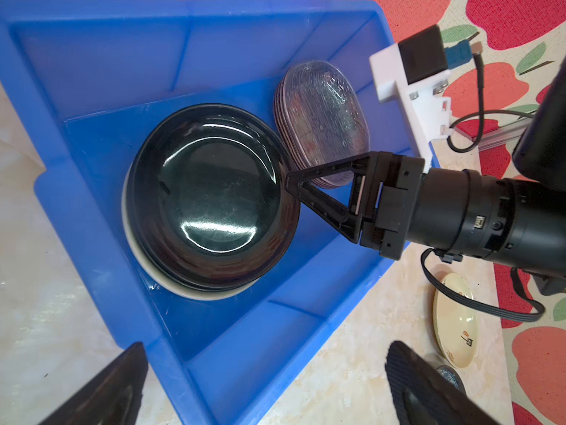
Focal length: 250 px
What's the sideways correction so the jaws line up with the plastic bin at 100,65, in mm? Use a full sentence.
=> The TCP must translate sideways to align with the plastic bin at 100,65, by 109 millimeters to the left.
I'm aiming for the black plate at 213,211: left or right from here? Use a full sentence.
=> To line up with the black plate at 213,211, the gripper must shift left.
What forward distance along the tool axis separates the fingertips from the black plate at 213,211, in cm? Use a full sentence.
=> Depth-wise, along the approach, the black plate at 213,211 lies in front of the fingers by 13 centimeters.
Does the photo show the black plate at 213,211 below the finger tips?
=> No.
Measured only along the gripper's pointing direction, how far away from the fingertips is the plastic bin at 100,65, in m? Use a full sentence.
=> Looking down the gripper's axis, the fingertips are behind the plastic bin at 100,65 by 0.13 meters.
